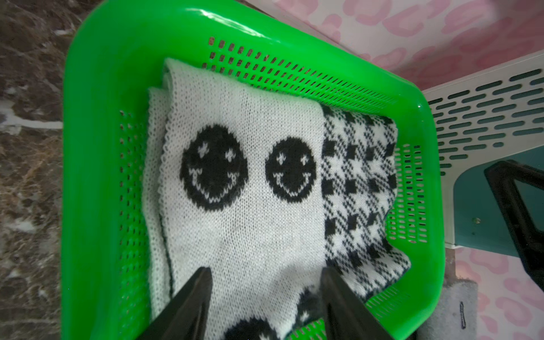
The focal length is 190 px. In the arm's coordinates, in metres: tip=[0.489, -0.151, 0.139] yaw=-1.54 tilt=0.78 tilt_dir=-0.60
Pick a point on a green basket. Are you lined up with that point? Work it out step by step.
Green basket: at (216, 34)
Spot straight below the gripper: (224, 247)
Error right in the picture ≈ -0.023 m
Error up in the picture ≈ 0.136 m
Picture right, in the arm's axes = (cos(yaw), sin(yaw)) = (cos(-1.54), sin(-1.54)) = (0.031, -1.000)
Picture up, in the arm's axes = (-sin(yaw), cos(yaw)) = (1.000, 0.031)
Move = error right × picture right + error up × picture up = -0.023 × (0.031, -1.000) + 0.136 × (1.000, 0.031) = (0.135, 0.027) m
New position = tip + move = (0.489, -0.151) + (0.135, 0.027) = (0.624, -0.124) m
Length of the move = √(0.135² + 0.027²) = 0.138 m
Lined up (within 0.02 m)? 0.138 ≥ 0.02, so no
